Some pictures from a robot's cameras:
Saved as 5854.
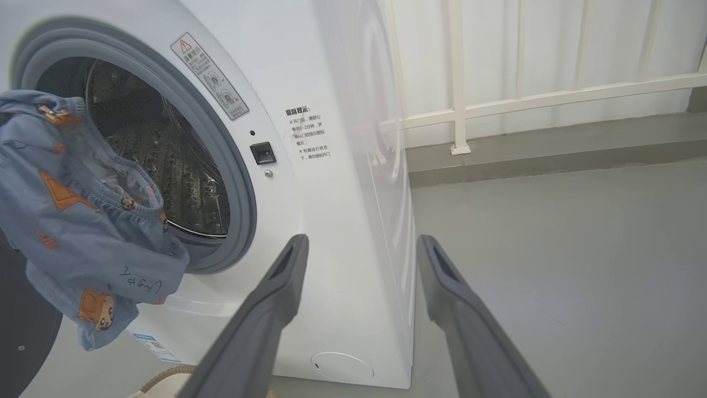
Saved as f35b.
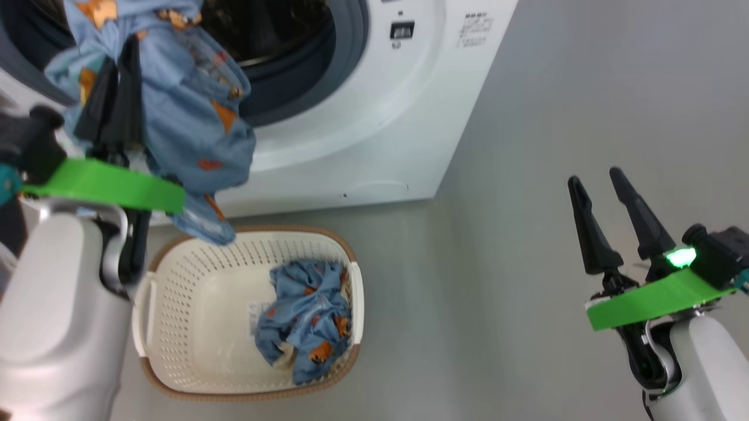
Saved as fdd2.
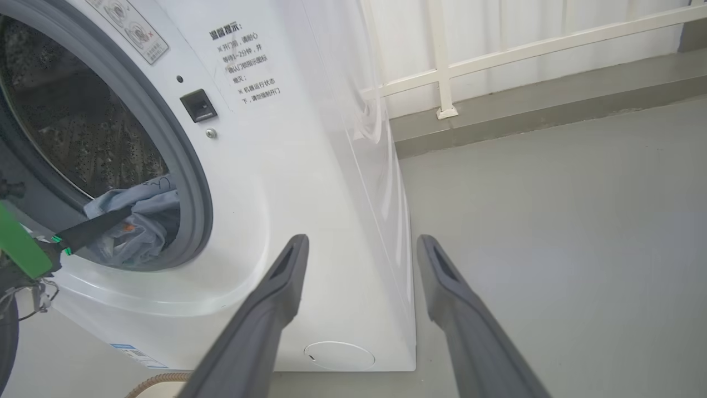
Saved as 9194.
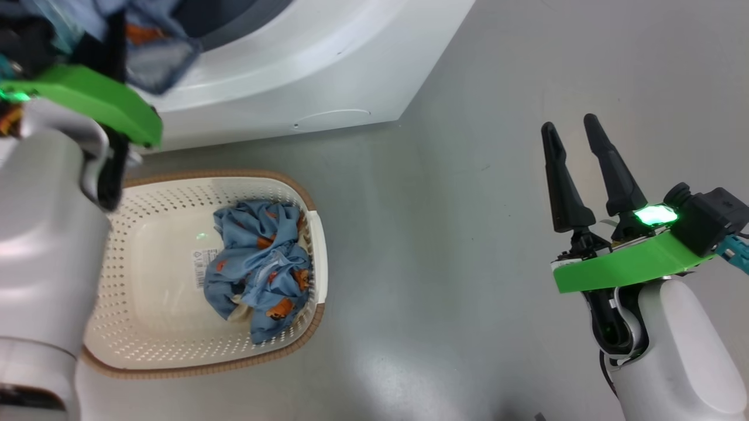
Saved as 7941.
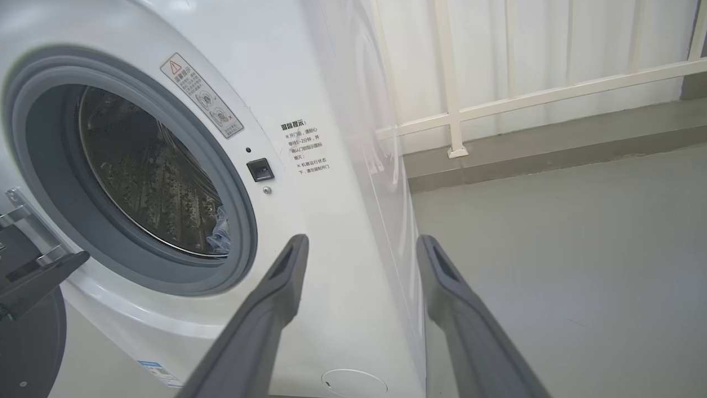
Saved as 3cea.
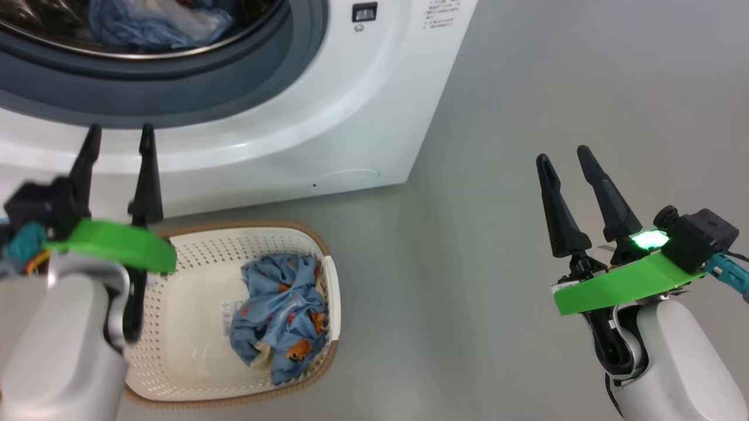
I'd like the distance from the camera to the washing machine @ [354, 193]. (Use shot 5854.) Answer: approximately 0.245 m
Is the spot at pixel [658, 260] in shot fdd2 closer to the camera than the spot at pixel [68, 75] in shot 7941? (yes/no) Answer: no
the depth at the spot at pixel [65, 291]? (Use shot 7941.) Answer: approximately 0.424 m
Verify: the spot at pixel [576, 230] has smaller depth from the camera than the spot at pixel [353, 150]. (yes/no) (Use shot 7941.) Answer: no
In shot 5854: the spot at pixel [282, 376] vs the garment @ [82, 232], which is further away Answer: the spot at pixel [282, 376]
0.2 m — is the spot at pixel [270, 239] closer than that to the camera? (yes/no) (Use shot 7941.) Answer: no
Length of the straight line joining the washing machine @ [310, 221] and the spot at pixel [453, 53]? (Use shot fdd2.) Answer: approximately 0.807 m
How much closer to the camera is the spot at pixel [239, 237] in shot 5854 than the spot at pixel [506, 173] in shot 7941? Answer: 0.537 m
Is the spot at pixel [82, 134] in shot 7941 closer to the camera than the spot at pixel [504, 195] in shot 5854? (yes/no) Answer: yes
